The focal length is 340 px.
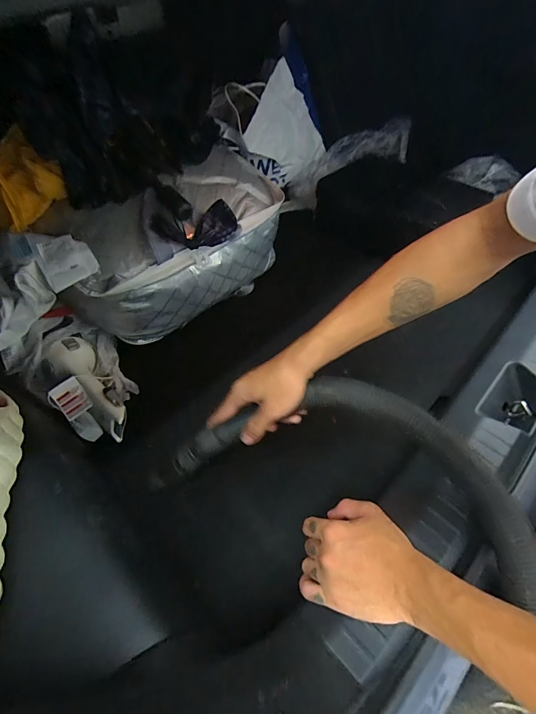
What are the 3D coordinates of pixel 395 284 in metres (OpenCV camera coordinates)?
(0.141, -0.080, 0.369)

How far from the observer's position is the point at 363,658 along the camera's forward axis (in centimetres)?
31.1

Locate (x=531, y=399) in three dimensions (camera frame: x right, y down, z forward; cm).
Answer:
(37.5, 6.0, 47.8)

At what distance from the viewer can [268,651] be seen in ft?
0.958

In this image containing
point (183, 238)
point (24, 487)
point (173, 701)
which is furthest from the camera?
point (183, 238)

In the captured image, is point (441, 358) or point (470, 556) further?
point (441, 358)

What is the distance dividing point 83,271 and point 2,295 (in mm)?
149

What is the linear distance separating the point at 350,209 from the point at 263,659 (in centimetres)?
99.3

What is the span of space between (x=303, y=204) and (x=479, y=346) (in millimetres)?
651

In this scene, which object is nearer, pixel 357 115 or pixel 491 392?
pixel 491 392

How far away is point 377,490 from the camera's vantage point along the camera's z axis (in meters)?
0.526

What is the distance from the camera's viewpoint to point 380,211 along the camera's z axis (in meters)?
0.974

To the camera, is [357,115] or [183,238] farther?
[357,115]

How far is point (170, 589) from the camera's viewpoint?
1.381 ft

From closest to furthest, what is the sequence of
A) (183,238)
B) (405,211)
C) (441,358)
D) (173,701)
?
(173,701) < (183,238) < (441,358) < (405,211)

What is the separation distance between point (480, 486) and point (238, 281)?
0.562 m

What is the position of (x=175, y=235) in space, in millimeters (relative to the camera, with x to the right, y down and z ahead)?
(-161, -212, 584)

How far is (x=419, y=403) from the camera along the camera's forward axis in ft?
2.041

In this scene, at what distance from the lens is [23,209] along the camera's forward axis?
23.07 inches

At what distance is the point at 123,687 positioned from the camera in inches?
8.20

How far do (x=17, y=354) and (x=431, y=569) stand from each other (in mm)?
646

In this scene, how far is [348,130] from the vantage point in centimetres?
103.0

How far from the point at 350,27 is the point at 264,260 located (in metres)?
0.710
